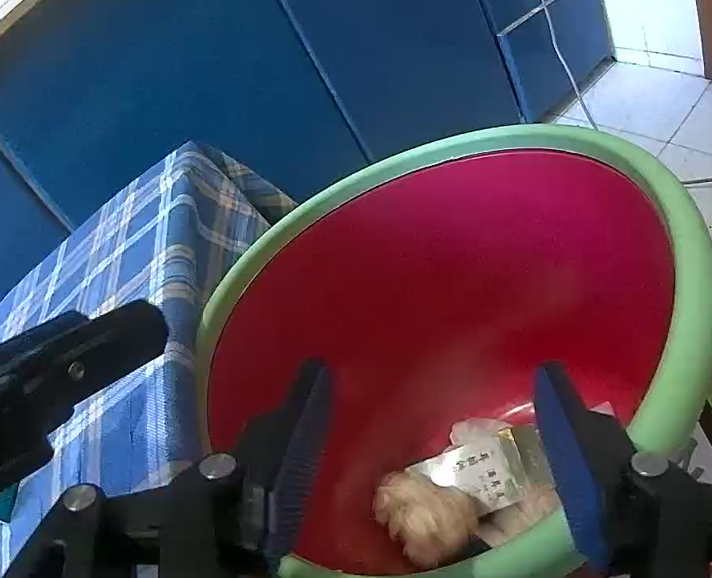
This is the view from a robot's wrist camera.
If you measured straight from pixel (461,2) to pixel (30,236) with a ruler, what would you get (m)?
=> 0.867
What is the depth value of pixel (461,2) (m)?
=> 0.824
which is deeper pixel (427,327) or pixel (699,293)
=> pixel (427,327)
